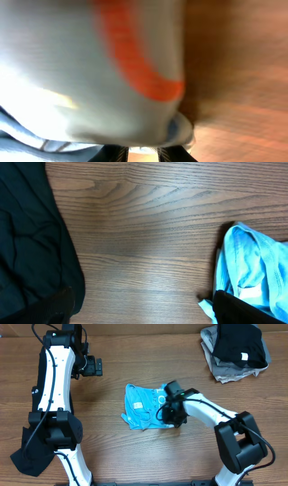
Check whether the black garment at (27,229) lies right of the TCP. nope
